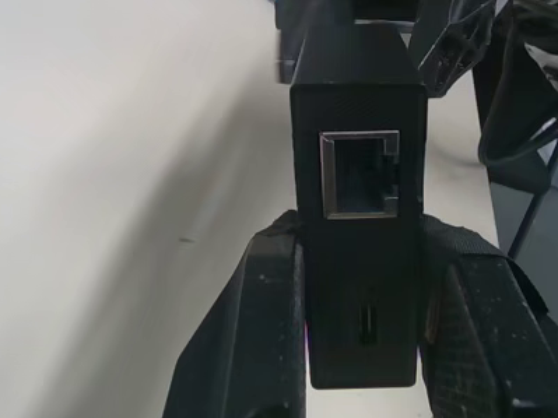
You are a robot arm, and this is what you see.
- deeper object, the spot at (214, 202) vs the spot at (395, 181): The spot at (214, 202).
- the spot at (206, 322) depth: 7.1 cm.
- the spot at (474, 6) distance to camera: 14.4 cm.
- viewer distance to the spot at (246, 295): 7.1 cm.
